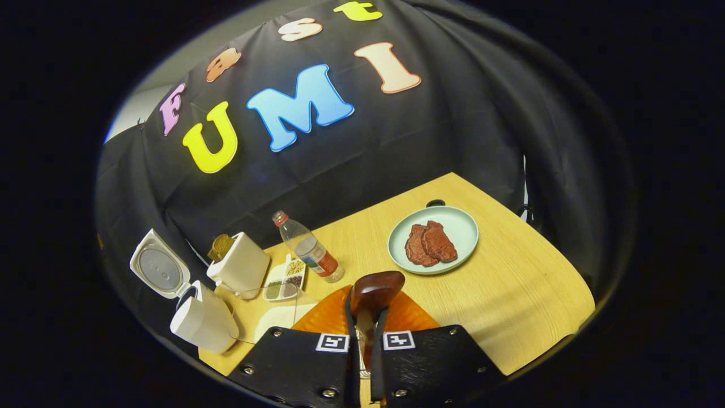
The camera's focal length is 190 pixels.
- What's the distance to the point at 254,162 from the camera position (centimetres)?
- 61.6 centimeters
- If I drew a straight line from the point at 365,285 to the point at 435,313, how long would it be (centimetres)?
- 24.3 centimeters
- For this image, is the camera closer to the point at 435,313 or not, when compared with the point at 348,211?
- yes
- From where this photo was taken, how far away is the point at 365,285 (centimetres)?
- 8.9 centimeters
